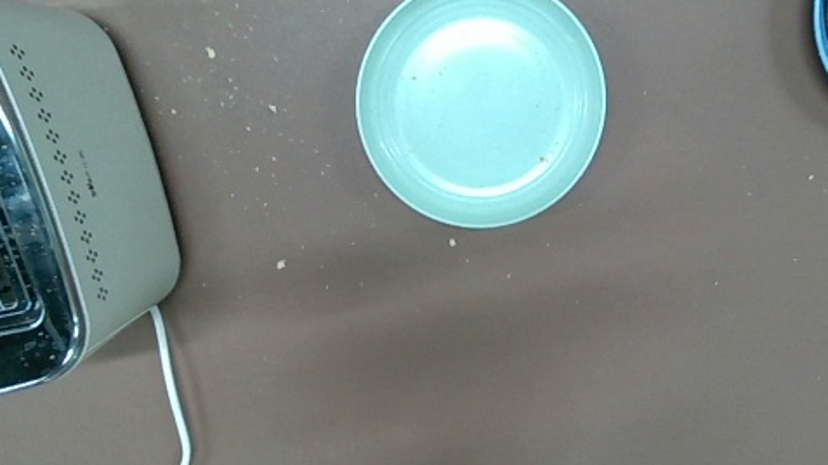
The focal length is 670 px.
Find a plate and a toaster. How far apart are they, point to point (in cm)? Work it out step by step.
Plate: pixel (483, 77), depth ≈ 54.6 cm
Toaster: pixel (35, 238), depth ≈ 39.9 cm
Difference in the image plane ≈ 30.5 cm
Depth difference = 54.6 − 39.9 = 14.7 cm
Distance = √(difference in the image plane² + depth difference²) = √(30.5² + 14.7²) = 33.9 cm
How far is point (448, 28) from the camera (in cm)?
53.5
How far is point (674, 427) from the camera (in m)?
0.63
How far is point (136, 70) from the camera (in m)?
0.55
